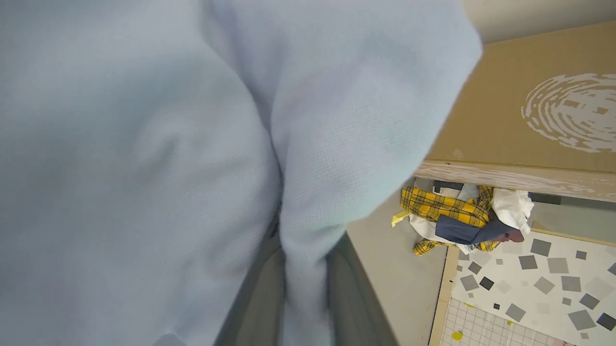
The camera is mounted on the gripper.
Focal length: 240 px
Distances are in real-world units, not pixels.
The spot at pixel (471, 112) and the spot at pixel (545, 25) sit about 21.7 centimetres from each other.
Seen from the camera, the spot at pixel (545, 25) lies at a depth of 40.7 centimetres.
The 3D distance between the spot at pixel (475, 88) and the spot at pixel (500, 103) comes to 5.5 centimetres.
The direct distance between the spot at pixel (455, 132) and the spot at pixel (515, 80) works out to 12.8 centimetres.
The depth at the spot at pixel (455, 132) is 43.1 centimetres.
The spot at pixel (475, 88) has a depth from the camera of 43.1 centimetres.
